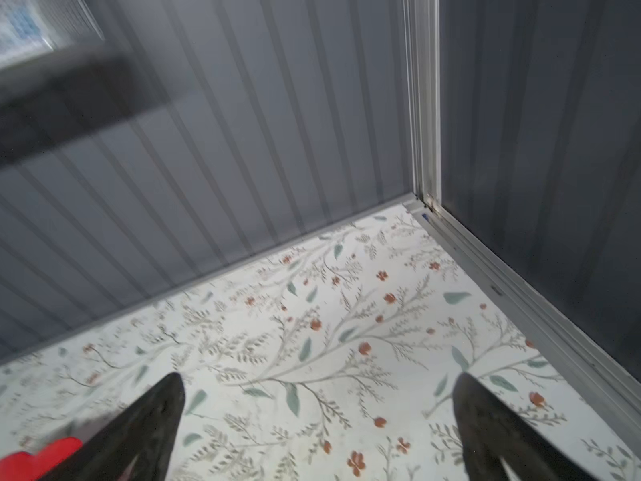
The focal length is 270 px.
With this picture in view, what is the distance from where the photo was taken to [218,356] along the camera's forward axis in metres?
0.381

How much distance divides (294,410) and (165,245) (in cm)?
36.1

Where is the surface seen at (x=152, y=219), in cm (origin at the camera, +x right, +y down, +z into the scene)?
(-28.9, -3.3, 46.2)

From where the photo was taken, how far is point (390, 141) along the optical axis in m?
0.481

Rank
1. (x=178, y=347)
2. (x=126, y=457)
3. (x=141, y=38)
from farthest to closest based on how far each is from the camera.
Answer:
(x=178, y=347) > (x=141, y=38) > (x=126, y=457)

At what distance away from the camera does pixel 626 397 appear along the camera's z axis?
257mm

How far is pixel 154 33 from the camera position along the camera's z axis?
32.9 centimetres

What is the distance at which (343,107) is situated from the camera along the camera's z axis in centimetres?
43.0

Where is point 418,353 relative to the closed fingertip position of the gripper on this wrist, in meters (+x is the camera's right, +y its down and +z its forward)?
(0.112, 0.071, 0.211)

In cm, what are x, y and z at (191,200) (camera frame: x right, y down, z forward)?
(-22.0, -6.4, 45.8)

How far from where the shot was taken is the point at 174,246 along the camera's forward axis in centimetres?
49.9

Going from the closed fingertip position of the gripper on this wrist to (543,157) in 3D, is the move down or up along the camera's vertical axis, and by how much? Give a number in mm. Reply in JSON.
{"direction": "up", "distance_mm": 130}

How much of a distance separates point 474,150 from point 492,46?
4.83 inches

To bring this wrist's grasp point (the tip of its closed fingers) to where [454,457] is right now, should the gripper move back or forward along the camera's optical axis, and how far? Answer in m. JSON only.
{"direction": "forward", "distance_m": 0.143}

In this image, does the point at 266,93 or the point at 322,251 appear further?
the point at 322,251

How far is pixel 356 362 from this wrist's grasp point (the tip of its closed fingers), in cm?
24.4

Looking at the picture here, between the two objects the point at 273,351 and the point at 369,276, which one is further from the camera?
the point at 369,276

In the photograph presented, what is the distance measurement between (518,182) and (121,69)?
1.691ft

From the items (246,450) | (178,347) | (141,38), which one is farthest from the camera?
(178,347)

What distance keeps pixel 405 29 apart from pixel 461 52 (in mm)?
98

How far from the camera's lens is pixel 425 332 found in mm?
322

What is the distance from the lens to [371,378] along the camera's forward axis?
30.3 centimetres

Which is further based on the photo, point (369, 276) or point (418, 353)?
point (369, 276)

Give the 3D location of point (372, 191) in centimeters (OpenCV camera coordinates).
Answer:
(10.2, -9.0, 53.1)

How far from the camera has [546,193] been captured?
29.4 cm

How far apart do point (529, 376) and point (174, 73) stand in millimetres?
526

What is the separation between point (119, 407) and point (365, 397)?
0.331 meters
